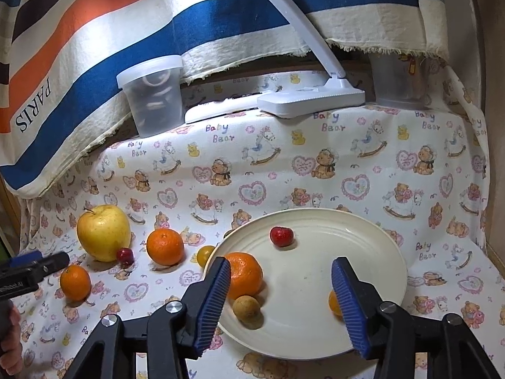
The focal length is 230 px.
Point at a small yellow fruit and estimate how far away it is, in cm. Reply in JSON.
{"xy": [204, 252], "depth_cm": 25.0}
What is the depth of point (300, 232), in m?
0.285
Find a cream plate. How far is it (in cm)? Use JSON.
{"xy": [299, 328], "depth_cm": 17.8}
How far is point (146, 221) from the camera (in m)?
0.335
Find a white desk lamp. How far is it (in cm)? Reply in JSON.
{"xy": [337, 93], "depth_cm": 25.8}
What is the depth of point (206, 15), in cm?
22.4
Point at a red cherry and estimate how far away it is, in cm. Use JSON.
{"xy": [280, 235], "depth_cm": 26.6}
